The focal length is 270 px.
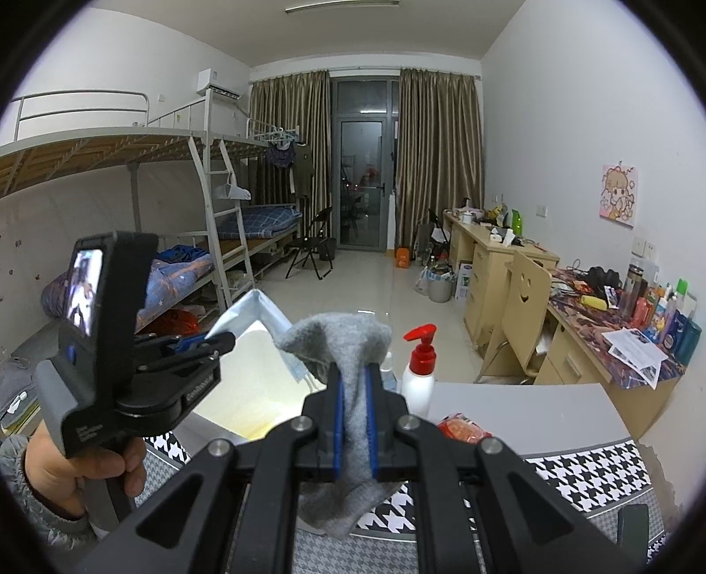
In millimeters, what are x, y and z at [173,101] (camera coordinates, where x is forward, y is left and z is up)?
(1782, 1910, 2112)

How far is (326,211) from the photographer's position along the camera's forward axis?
2.67m

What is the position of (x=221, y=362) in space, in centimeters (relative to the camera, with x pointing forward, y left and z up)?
(26.9, 14.6, -6.8)

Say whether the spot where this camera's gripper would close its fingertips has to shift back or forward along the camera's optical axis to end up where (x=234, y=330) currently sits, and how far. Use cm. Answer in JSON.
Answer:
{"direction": "forward", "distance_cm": 10.3}

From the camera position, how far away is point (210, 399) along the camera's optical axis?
9.85 inches

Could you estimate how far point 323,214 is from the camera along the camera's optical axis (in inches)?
104.60

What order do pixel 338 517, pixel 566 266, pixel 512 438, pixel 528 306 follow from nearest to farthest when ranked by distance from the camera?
pixel 338 517 → pixel 512 438 → pixel 528 306 → pixel 566 266

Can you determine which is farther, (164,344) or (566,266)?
(566,266)

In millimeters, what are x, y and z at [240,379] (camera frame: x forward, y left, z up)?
(297, 137, -94)

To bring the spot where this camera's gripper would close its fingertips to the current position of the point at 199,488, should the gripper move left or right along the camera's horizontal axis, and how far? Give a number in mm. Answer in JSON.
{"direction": "left", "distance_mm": 41}

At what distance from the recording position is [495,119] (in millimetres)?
2351

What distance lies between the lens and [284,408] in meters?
0.34

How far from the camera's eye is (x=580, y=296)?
2.693 feet

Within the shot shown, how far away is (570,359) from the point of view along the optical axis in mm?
638

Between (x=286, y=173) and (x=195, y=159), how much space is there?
225.1cm

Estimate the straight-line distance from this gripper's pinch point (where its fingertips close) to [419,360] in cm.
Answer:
15.7

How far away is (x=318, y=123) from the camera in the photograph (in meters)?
3.08

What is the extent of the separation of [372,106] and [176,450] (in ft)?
13.32

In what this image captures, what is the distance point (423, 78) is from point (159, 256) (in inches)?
144.63

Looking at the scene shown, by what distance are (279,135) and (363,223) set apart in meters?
1.75

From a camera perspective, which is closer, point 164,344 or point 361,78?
point 164,344

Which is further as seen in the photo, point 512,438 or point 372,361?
point 512,438

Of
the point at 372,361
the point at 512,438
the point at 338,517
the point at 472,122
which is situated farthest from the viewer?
the point at 472,122

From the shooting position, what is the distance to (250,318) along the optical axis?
24.5 cm

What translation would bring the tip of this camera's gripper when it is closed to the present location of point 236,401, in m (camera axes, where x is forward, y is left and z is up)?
(0.161, 0.143, -0.085)

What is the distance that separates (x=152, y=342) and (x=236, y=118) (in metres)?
4.08

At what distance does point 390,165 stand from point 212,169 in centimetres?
235.4
